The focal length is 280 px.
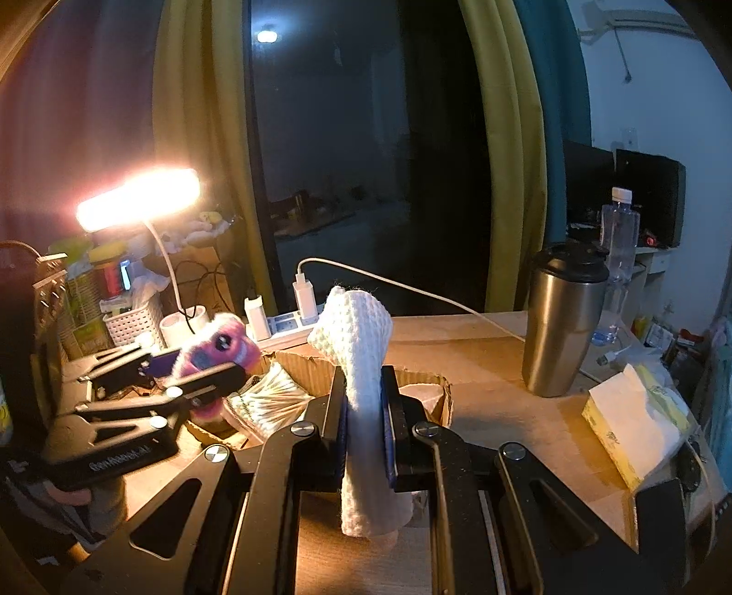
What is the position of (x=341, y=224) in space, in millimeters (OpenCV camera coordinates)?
(-68, -207, 788)

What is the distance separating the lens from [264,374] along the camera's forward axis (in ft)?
1.06

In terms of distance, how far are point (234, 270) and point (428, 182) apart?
1.986ft

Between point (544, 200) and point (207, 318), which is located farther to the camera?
point (544, 200)

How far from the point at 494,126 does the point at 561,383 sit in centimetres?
71.1

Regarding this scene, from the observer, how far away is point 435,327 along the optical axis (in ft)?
1.47

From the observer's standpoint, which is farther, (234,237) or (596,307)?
(234,237)

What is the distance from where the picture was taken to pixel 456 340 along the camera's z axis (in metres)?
0.41

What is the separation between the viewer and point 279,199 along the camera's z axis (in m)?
0.72

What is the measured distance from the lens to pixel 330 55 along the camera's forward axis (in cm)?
61.8

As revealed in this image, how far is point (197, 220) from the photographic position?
1.538 feet

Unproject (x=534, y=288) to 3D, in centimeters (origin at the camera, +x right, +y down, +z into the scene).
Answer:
(17.3, -0.9, 25.5)

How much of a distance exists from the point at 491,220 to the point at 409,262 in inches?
11.49

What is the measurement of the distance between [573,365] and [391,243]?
26.07 inches

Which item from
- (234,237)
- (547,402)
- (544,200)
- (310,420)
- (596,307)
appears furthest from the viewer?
(544,200)

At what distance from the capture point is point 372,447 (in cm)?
8.9

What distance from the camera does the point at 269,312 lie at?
0.62m

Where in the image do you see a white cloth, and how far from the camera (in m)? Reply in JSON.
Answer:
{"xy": [362, 366], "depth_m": 0.107}
